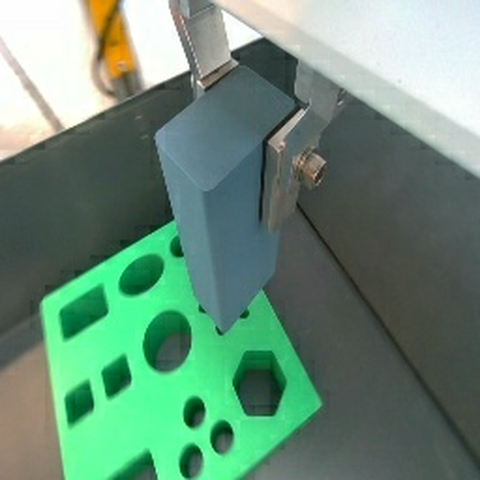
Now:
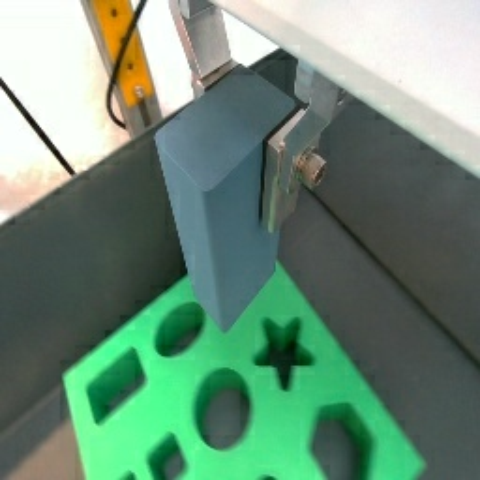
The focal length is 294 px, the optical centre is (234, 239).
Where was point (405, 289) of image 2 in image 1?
[345, 271]
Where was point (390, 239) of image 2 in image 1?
[337, 225]
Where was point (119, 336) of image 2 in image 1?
[90, 274]
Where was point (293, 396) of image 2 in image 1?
[226, 339]
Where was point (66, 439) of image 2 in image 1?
[43, 354]
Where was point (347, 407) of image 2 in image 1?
[271, 355]
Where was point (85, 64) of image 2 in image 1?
[78, 35]
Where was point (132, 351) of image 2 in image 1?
[100, 287]
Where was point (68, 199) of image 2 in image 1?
[53, 152]
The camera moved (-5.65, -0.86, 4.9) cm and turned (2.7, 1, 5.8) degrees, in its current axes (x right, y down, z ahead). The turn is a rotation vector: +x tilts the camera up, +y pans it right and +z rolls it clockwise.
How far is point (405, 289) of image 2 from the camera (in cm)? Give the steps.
In image 1: (345, 271)
Lens distortion: small, but non-square pixels can throw off triangulation
Depth by eye: about 34.3 cm
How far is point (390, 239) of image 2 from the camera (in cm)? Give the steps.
In image 1: (337, 225)
Lens distortion: small
With the camera's turn undone = (337, 225) rotated by (-2.7, -1, -5.8) degrees = (330, 229)
Shift in x = 330 - 390 = -60 px
Pixels from centre = 330 - 234 = 96 px
Depth = (focal length * move right - pixels from centre * move ahead) / shift = (294 * (-5.65) - 96 * 4.9) / (-60) = (-1661.1 - 470.4) / (-60) = -2131.5 / (-60) = 35.5 cm
